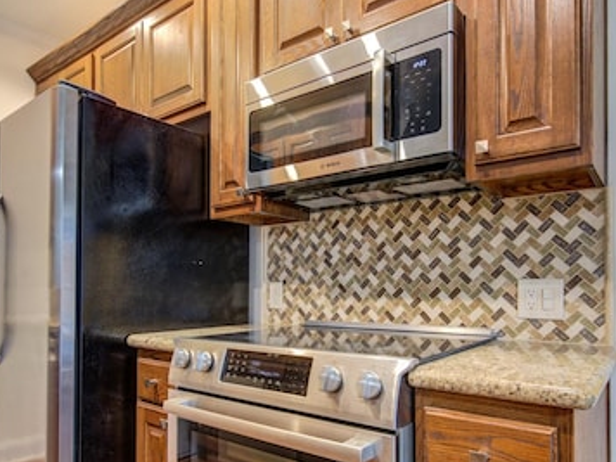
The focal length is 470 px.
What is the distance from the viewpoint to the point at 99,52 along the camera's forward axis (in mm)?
2724

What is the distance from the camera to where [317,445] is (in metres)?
1.02

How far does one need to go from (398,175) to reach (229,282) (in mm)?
1003

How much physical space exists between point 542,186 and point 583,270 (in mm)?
287

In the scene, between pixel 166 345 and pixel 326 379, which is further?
pixel 166 345

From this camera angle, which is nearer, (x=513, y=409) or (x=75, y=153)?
(x=513, y=409)

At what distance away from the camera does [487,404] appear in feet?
3.06

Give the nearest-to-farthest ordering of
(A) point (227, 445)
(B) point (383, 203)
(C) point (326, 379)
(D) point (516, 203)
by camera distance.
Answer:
(C) point (326, 379) < (A) point (227, 445) < (D) point (516, 203) < (B) point (383, 203)

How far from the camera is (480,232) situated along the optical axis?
163 centimetres

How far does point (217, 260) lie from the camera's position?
84.2 inches

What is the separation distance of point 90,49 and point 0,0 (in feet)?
2.35

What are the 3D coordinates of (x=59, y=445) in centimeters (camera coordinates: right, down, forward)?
(-82, 71, 153)

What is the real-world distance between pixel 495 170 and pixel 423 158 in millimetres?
200

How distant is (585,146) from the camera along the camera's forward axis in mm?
1183

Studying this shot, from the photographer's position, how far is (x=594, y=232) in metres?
1.41

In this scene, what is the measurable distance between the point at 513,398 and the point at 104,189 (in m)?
1.48

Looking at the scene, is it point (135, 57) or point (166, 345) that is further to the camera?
point (135, 57)

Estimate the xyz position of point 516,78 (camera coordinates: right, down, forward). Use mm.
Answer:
(550, -393, 1275)

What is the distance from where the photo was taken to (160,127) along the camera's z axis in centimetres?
197

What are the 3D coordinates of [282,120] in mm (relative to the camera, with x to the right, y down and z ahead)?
(-84, -380, 1719)

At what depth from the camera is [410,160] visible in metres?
1.38

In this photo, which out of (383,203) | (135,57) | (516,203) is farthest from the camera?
(135,57)

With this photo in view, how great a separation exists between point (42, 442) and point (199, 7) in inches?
71.3
